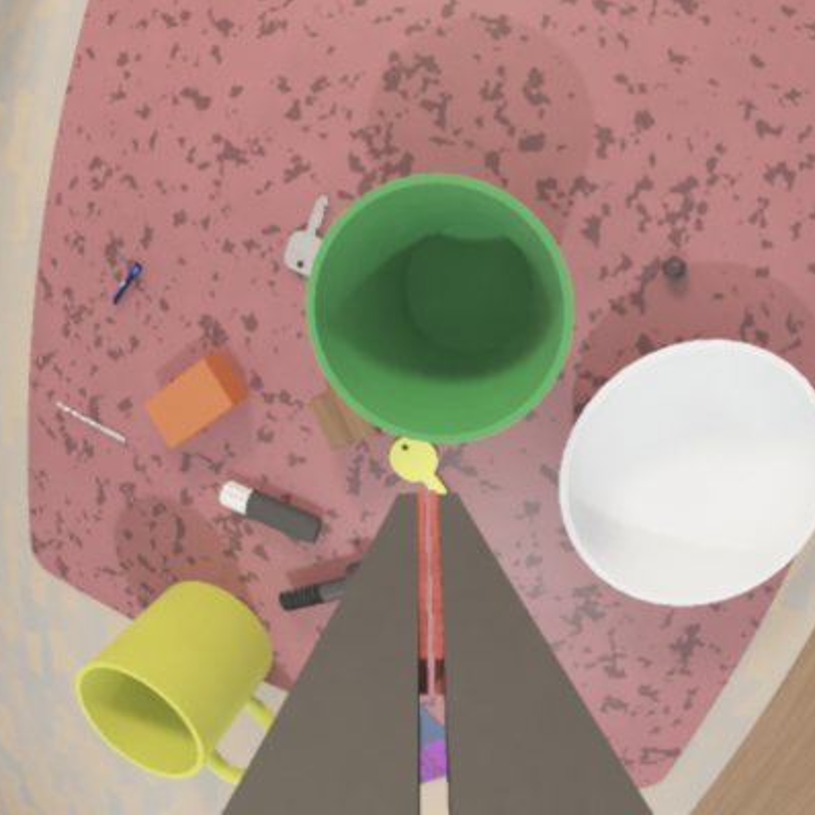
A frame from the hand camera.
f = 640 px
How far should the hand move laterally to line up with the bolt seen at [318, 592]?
The sideways correction needed to align the end effector with the bolt seen at [318, 592] is 5.4 cm left.
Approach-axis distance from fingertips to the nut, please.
Along the tool axis, the nut sits beyond the tool tip by 15.8 cm.
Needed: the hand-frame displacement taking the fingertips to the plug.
Relative to the gripper's fingertips, the plug is positioned 7.6 cm left, 13.2 cm down and 16.7 cm forward.
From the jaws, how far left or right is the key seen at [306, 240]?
The left/right displacement of the key seen at [306, 240] relative to the tool tip is 5.4 cm left.
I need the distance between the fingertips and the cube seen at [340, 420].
The distance separating the cube seen at [340, 420] from the fingertips is 17.6 cm.
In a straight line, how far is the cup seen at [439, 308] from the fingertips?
The gap from the gripper tips to the cup seen at [439, 308] is around 18.0 cm.
